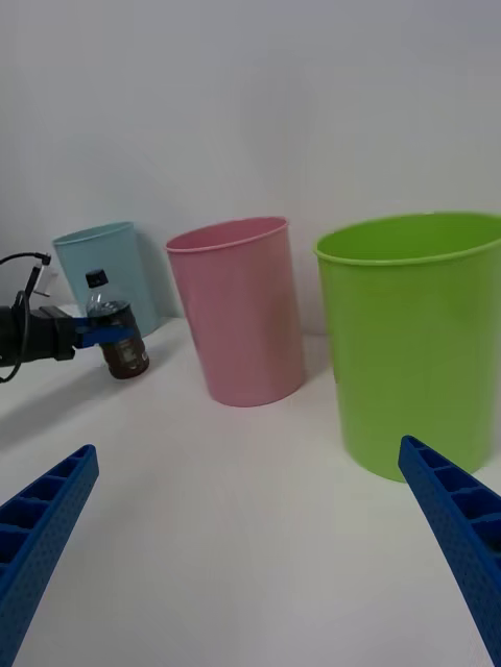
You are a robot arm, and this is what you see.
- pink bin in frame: yes
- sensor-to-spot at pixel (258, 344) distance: 48 cm
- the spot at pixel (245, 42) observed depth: 51 cm
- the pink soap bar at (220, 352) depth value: not in the image
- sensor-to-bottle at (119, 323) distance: 62 cm
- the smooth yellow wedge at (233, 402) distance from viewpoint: smooth yellow wedge not found
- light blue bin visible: yes
